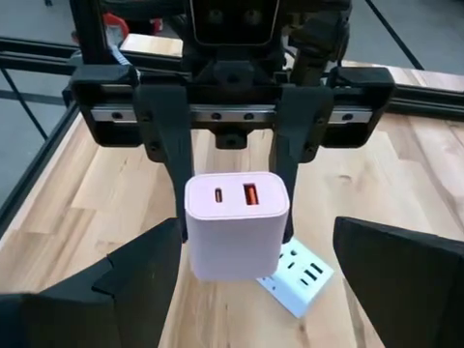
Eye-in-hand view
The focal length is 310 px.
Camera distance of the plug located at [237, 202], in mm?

Somewhere near 124mm.

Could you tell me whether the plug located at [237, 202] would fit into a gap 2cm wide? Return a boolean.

false

